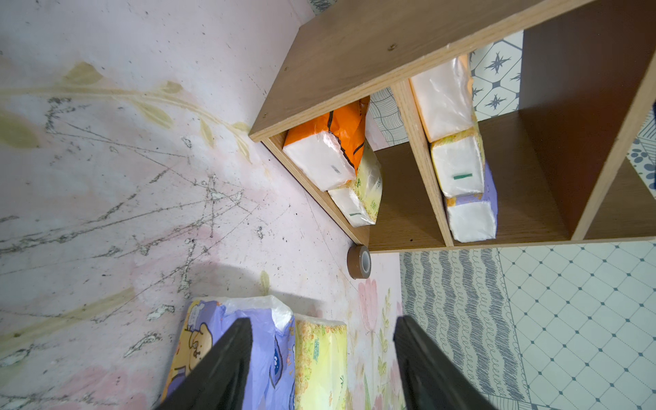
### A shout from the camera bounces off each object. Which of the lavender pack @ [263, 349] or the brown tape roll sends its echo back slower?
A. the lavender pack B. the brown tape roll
B.

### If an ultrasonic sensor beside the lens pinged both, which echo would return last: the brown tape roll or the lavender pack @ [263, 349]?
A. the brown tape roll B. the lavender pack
A.

